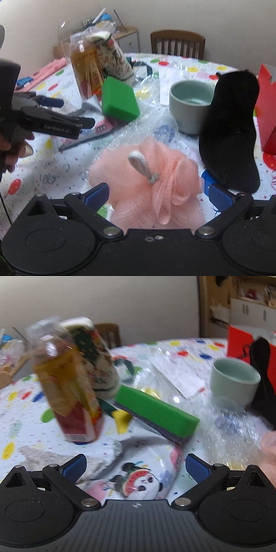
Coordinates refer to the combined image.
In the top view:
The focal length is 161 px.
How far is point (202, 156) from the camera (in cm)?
23.4
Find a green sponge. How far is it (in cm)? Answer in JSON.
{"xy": [118, 100], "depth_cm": 27.8}
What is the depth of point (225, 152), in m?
0.24
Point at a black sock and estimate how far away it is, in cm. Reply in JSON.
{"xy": [230, 134], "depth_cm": 25.6}
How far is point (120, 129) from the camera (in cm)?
29.4
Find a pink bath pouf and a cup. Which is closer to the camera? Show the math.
Pink bath pouf: pixel (150, 179), depth ~ 12.8 cm
Cup: pixel (189, 105), depth ~ 22.6 cm
Comparison: 12.8 < 22.6
Answer: pink bath pouf
